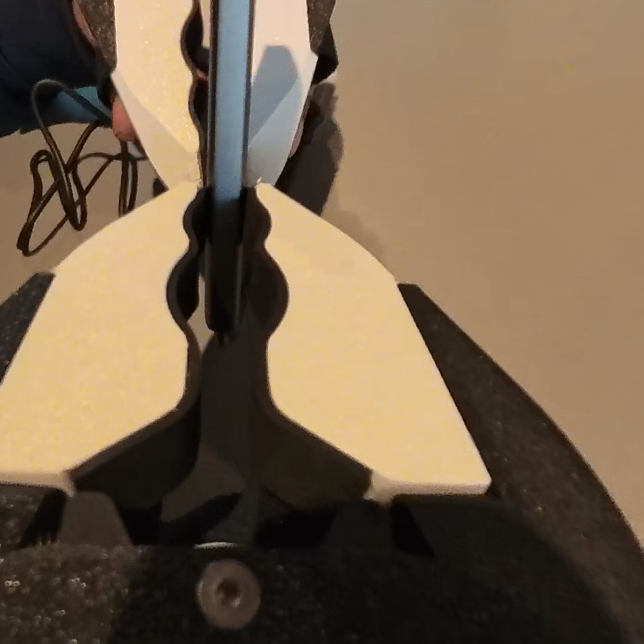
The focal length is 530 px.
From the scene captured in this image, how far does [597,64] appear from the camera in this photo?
0.868 feet

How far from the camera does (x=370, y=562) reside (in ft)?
0.197

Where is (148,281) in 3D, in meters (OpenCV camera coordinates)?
(-0.031, -0.007, 0.090)

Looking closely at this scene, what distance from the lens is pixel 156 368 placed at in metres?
0.077

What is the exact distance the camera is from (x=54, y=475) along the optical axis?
63 millimetres

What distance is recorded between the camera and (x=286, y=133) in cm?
15.0

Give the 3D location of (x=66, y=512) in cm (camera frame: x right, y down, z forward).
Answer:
(-2.9, 2.1, 6.0)

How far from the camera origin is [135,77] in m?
0.142

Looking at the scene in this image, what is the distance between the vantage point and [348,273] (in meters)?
0.100

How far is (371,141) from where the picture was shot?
25.4 centimetres

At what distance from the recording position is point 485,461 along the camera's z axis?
76mm
